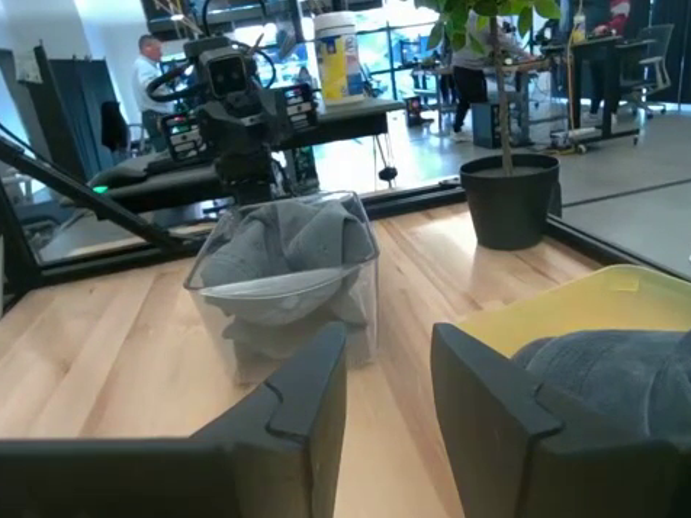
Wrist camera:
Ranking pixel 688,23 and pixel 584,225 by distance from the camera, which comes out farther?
Pixel 688,23
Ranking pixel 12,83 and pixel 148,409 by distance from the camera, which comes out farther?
Pixel 12,83
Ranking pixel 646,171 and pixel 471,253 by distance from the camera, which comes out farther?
Pixel 646,171
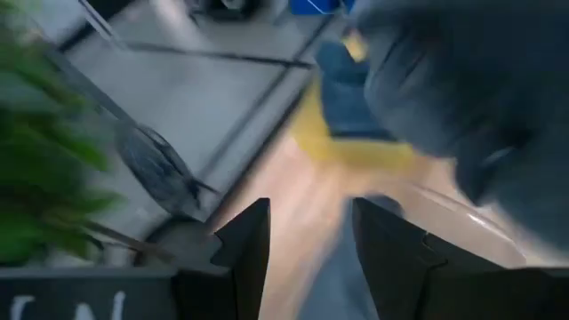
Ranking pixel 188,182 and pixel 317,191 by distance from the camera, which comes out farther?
Pixel 188,182
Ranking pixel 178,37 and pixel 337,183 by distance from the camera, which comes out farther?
Pixel 178,37
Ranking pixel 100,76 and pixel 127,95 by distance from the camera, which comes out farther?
Pixel 100,76
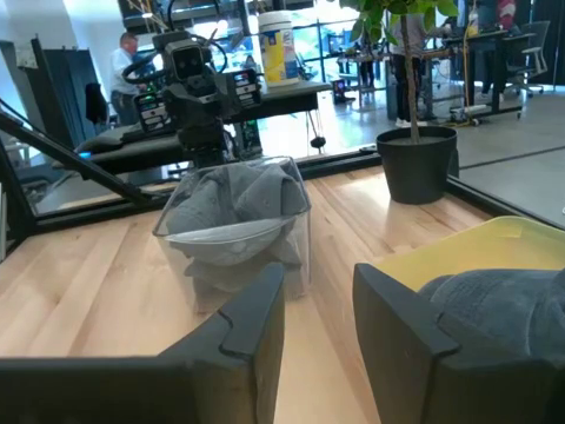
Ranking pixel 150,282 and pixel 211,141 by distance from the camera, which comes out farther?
Pixel 211,141
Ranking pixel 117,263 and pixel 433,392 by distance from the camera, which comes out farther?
Pixel 117,263
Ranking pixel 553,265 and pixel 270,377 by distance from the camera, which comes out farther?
Pixel 553,265
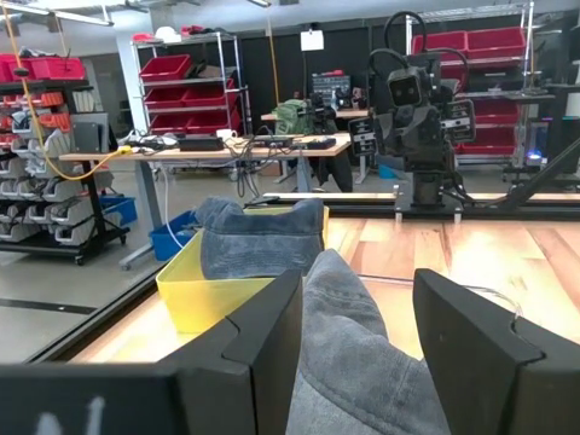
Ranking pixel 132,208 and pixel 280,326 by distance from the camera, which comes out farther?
Pixel 132,208
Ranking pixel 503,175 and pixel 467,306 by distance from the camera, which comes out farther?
Pixel 503,175
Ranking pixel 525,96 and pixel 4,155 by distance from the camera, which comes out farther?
Pixel 525,96
